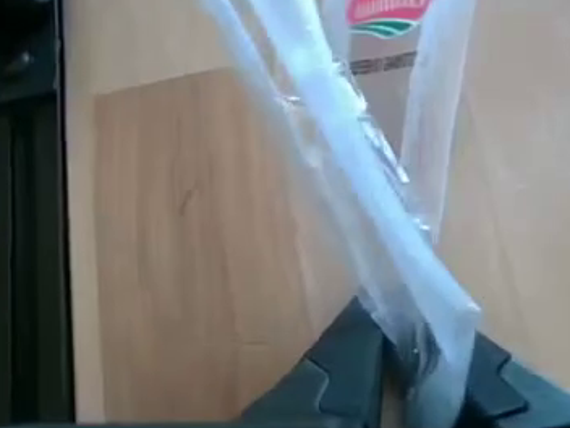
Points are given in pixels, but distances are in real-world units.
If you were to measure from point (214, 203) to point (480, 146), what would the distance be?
0.187ft

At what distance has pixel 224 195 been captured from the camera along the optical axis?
4.50 inches

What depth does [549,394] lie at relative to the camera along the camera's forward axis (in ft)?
0.197

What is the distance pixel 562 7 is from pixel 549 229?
5.1 cm

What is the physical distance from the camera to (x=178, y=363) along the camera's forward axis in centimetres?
10.7

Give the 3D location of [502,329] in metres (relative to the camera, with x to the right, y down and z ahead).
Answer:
(0.042, 0.022, 0.096)

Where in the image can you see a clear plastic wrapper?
(386, 114)

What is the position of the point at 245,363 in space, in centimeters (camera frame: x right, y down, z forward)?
(-0.8, 3.0, 10.4)

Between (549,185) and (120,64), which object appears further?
(120,64)

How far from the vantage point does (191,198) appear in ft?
0.379

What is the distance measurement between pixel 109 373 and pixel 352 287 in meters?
0.052

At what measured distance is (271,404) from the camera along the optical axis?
0.202 feet

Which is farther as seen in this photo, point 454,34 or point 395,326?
point 454,34

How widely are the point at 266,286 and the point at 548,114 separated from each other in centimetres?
6.9

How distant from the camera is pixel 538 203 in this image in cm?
10.1

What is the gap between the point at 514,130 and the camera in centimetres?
10.5

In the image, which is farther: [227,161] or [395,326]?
[227,161]

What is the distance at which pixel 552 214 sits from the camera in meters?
0.099
